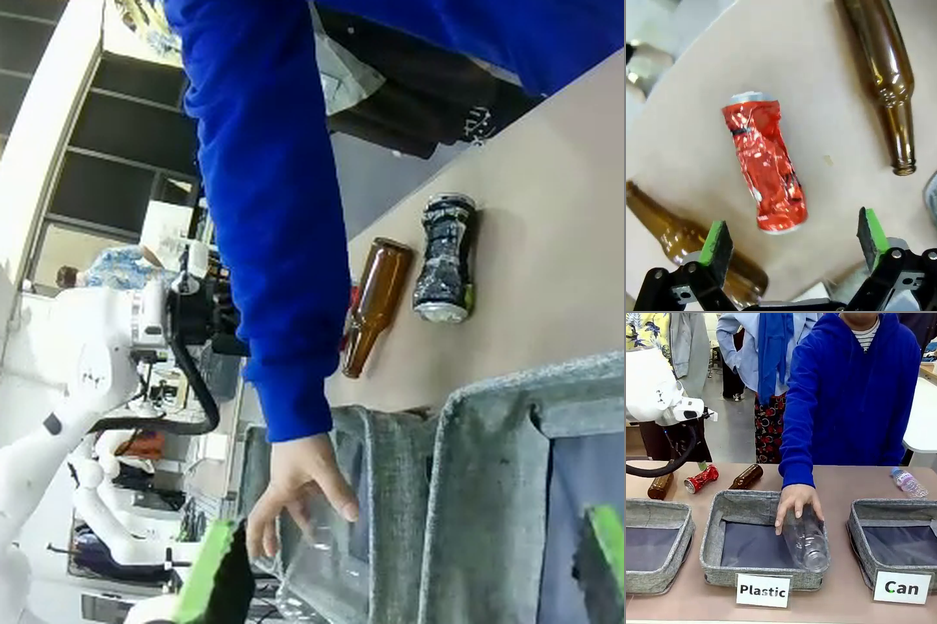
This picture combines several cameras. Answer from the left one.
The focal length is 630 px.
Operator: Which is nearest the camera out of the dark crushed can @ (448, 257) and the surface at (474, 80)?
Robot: dark crushed can @ (448, 257)
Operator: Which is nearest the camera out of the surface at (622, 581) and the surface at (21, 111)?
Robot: surface at (622, 581)
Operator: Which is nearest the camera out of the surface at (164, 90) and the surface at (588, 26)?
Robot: surface at (588, 26)
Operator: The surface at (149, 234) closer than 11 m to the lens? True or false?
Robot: true
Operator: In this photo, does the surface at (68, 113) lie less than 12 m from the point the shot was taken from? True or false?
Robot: true
